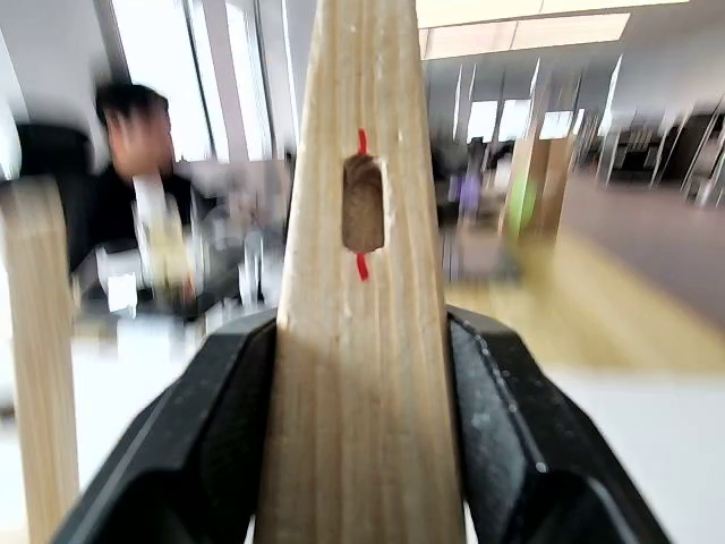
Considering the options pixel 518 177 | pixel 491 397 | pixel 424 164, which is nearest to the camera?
pixel 491 397

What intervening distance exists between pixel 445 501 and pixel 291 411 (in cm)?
3.4

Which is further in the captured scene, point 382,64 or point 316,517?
point 382,64

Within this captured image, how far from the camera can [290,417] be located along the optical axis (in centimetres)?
7.1

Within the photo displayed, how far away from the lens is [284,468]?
0.068 m

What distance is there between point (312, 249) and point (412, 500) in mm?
57

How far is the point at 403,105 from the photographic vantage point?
0.316 ft

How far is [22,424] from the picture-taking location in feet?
0.551

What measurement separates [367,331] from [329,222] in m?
0.029

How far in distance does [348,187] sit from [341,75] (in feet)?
0.114

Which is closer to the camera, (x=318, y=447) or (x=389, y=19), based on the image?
(x=318, y=447)

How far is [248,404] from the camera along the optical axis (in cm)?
6.5

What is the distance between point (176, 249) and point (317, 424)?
0.620 m

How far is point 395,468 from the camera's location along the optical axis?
0.221 feet

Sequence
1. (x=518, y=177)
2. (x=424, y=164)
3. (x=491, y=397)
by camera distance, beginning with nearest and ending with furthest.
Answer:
(x=491, y=397), (x=424, y=164), (x=518, y=177)

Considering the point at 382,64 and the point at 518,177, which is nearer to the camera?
the point at 382,64

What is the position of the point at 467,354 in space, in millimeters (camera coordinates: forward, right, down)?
(69, 21, 13)

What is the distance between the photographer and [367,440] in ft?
0.227

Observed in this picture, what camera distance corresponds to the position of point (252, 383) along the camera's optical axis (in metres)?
0.066

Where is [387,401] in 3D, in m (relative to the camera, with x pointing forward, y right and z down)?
(0.071, 0.005, 0.023)

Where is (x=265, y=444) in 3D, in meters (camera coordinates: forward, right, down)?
(0.071, -0.020, 0.031)

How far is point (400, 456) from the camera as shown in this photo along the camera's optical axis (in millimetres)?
68

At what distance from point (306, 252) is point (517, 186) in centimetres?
112.3
